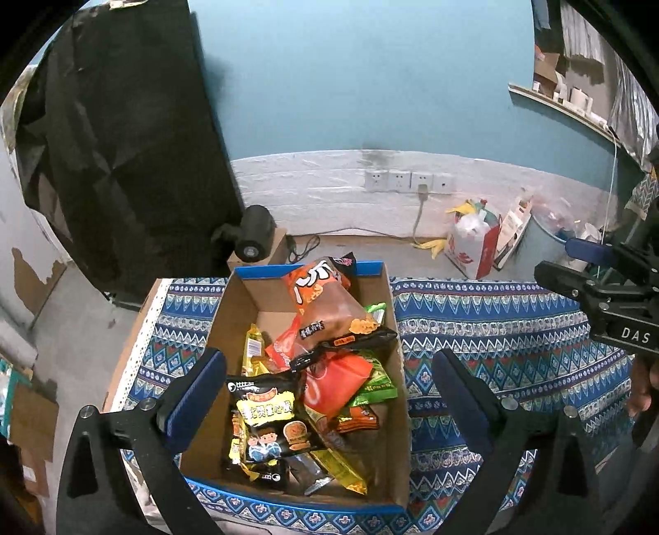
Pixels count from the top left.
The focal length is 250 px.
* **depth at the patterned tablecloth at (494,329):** 14.5 in
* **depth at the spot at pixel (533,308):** 14.9 in
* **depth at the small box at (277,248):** 38.2 in
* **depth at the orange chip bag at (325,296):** 9.7 in
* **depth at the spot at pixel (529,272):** 32.5 in
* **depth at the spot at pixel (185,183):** 24.6 in
